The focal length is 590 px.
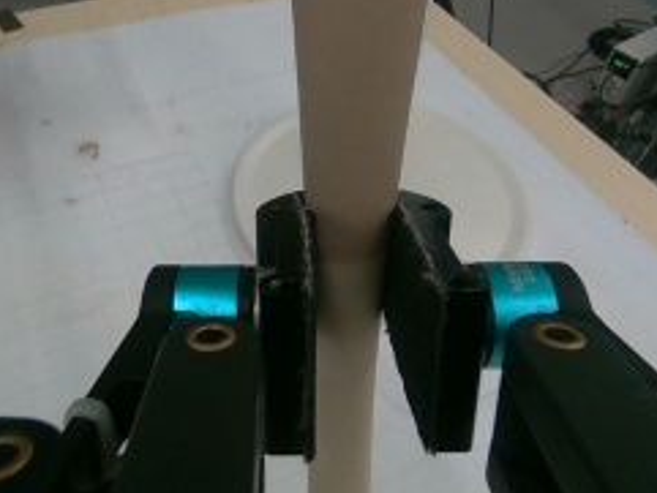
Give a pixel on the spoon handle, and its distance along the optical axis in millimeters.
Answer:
(358, 99), 80 millimeters

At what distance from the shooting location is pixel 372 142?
0.277ft

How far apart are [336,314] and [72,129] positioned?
416 millimetres

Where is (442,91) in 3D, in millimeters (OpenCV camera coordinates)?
(99, -136, 521)

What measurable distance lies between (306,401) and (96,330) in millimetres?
293

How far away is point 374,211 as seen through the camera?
0.092 meters

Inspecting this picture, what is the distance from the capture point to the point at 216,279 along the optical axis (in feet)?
0.274

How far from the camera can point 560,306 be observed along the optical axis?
80mm

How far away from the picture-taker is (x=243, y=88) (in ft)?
1.660

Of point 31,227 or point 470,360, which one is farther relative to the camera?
point 31,227

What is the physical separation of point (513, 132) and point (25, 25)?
48.2cm

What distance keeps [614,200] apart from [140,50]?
0.420 m

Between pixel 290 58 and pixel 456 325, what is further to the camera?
pixel 290 58

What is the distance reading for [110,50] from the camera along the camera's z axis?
1.738 ft

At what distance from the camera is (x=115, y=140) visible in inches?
17.71

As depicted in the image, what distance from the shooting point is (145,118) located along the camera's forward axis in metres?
0.469

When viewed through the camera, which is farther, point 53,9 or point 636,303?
point 53,9

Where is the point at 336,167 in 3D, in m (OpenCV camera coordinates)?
(0.001, -0.012, 0.087)
